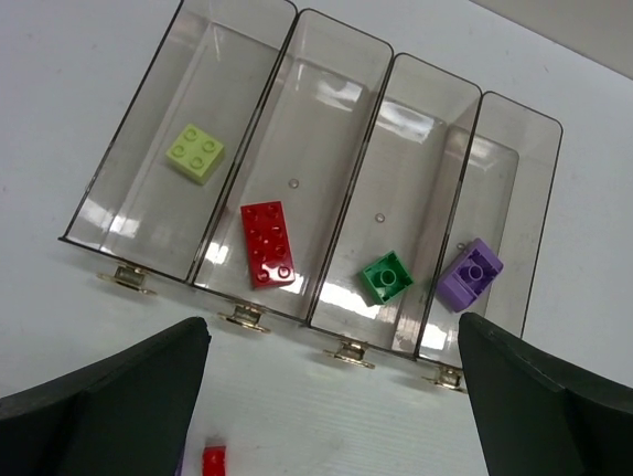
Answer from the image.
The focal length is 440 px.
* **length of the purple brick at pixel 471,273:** 5.9 cm
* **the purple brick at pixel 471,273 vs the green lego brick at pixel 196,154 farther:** the purple brick
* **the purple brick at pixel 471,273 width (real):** 3.8 cm
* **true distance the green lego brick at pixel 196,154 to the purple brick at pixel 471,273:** 24.5 cm
